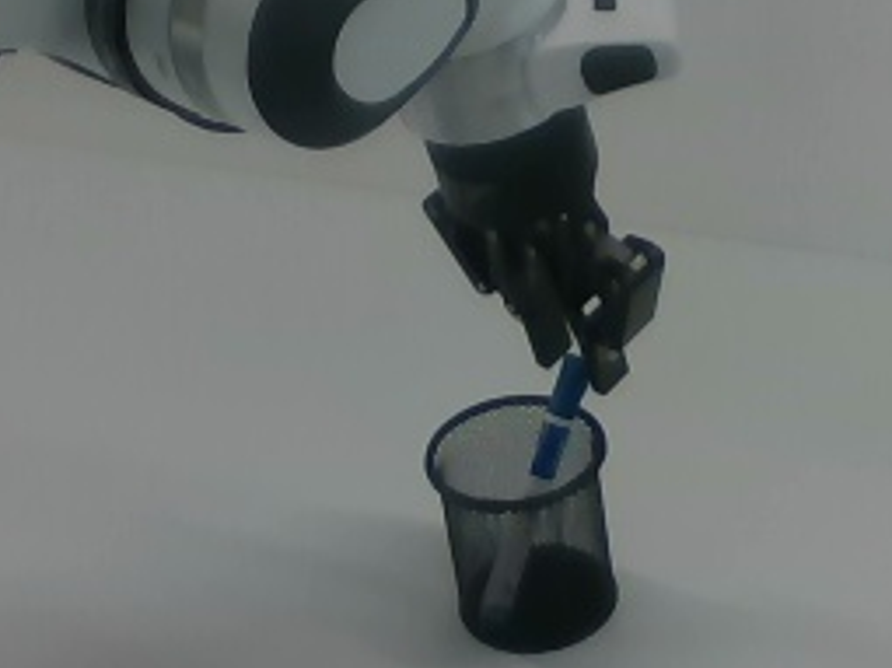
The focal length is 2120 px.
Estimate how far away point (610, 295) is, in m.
0.972
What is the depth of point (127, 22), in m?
0.835
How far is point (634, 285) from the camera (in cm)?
96.0
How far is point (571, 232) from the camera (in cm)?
96.3
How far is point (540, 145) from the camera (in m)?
0.929
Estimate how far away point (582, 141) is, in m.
0.948
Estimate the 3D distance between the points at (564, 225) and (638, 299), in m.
0.050
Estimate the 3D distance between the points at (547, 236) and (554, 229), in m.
0.009
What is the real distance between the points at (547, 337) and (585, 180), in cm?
13.0
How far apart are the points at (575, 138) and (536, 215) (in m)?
0.038
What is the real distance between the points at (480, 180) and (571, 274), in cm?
7.7
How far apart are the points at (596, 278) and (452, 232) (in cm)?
7.9
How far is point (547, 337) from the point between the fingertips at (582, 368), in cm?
2.4
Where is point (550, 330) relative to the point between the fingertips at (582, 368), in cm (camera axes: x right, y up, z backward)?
-1.6, 1.9, -0.1
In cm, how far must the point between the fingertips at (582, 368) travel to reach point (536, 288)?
4.9
